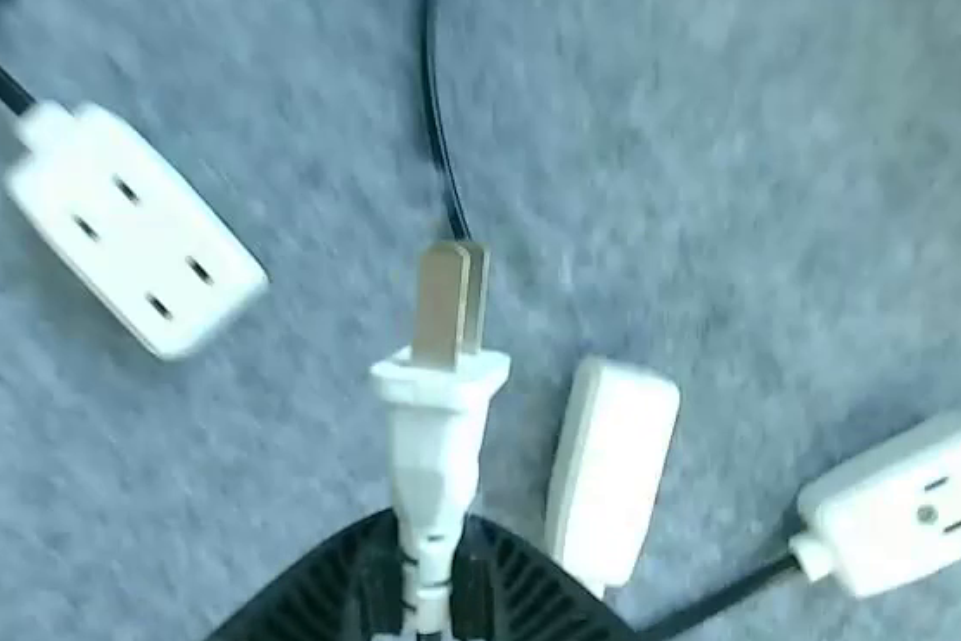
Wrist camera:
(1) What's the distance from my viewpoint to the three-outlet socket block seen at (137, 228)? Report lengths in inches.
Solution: The distance between the lens and the three-outlet socket block seen at (137, 228) is 6.8 inches.
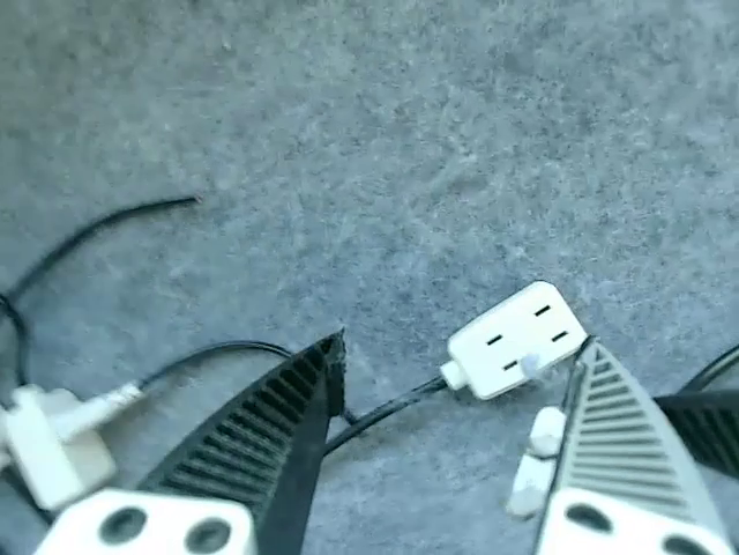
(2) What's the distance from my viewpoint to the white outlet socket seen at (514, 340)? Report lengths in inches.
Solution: The distance between the lens and the white outlet socket seen at (514, 340) is 8.8 inches.
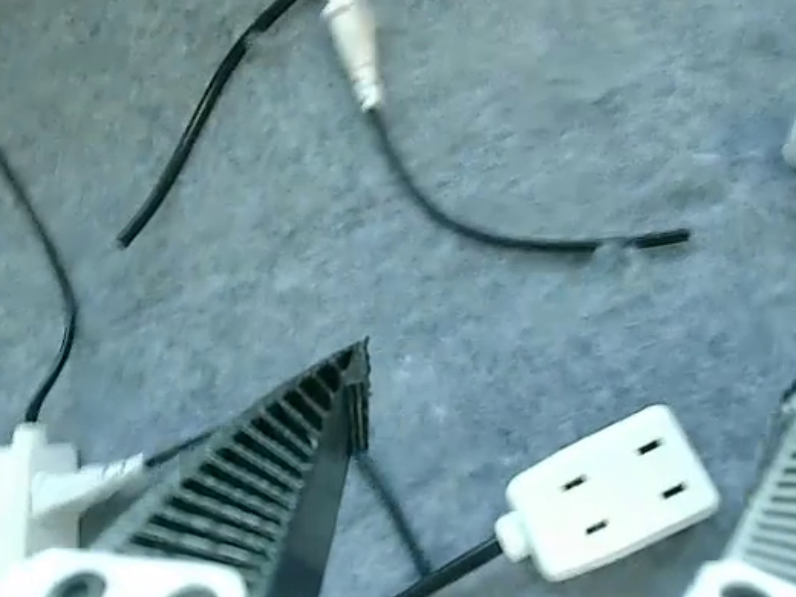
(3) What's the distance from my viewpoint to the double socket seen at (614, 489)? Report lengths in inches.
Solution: The distance between the lens and the double socket seen at (614, 489) is 7.5 inches.
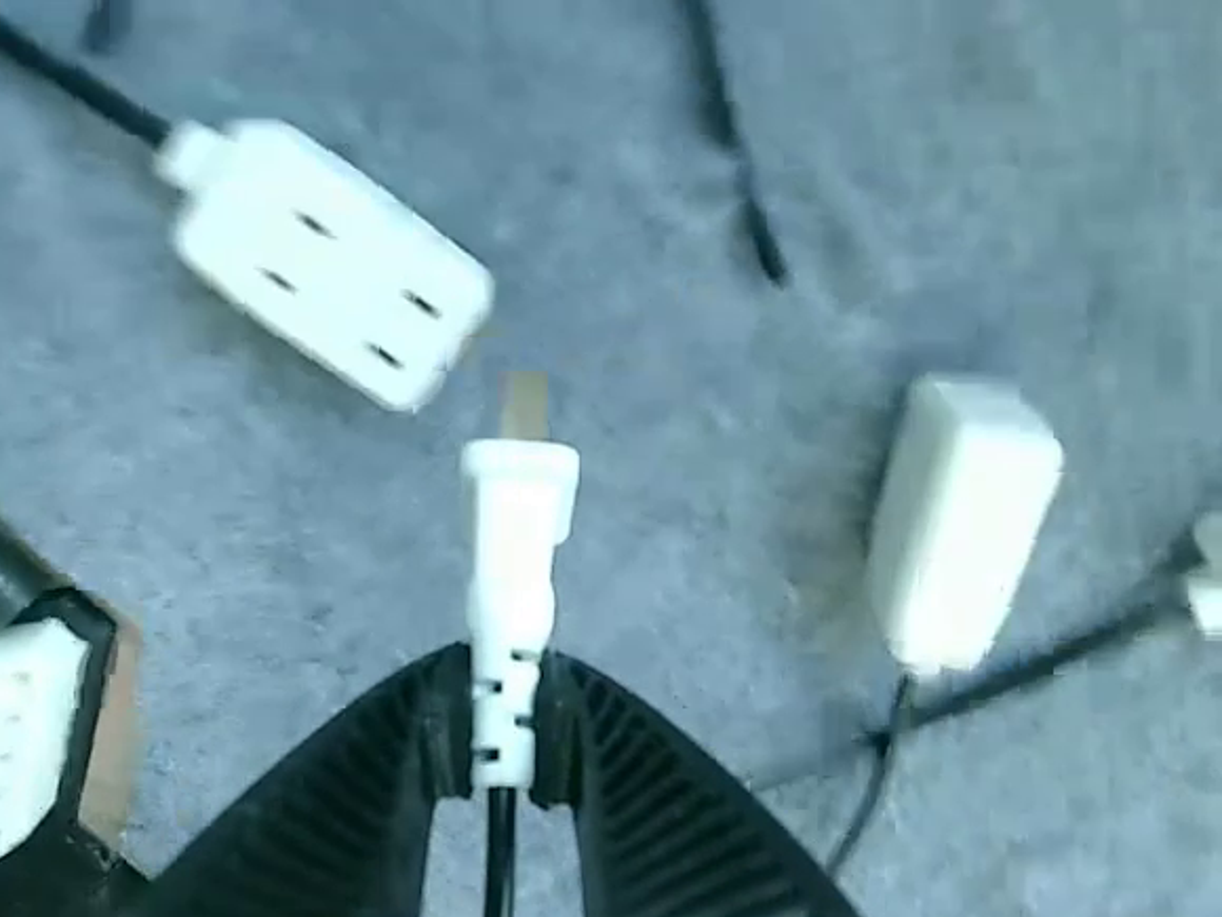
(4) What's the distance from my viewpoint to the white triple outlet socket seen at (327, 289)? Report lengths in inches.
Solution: The distance between the lens and the white triple outlet socket seen at (327, 289) is 6.5 inches.
